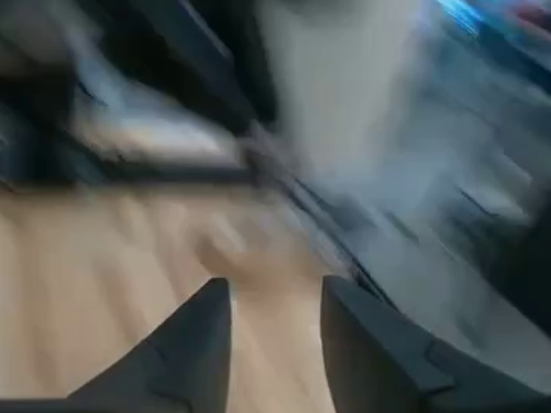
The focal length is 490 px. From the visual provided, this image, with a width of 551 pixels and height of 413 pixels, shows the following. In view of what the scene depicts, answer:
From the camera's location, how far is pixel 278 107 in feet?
0.61

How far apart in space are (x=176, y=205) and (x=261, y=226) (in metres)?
0.12

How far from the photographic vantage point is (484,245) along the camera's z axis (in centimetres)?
256.1

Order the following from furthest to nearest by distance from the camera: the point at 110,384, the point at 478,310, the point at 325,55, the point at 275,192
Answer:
1. the point at 478,310
2. the point at 275,192
3. the point at 325,55
4. the point at 110,384

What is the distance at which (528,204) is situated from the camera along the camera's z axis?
2400mm

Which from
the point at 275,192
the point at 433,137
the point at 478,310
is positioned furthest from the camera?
the point at 433,137

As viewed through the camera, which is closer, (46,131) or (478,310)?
(46,131)

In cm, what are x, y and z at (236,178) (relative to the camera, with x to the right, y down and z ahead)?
(-6.1, -4.2, 74.7)

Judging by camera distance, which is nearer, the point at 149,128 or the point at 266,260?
the point at 266,260

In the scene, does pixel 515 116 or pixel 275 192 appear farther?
pixel 515 116

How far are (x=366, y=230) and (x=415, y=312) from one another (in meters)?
0.57

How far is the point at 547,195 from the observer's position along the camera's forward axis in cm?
231.8

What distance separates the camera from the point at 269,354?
49.8 cm

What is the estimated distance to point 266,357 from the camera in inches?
19.51

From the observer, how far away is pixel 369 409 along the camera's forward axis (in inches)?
3.11

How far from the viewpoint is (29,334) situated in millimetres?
413

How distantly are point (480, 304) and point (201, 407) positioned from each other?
240.1 centimetres

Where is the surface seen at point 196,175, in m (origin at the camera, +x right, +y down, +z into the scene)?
(-0.116, -0.045, 0.712)

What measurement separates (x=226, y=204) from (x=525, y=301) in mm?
2204

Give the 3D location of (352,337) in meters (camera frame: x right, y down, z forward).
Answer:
(0.013, 0.022, 0.085)

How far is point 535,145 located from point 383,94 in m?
2.76

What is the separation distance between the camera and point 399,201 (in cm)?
304.9

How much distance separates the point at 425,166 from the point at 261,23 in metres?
3.68
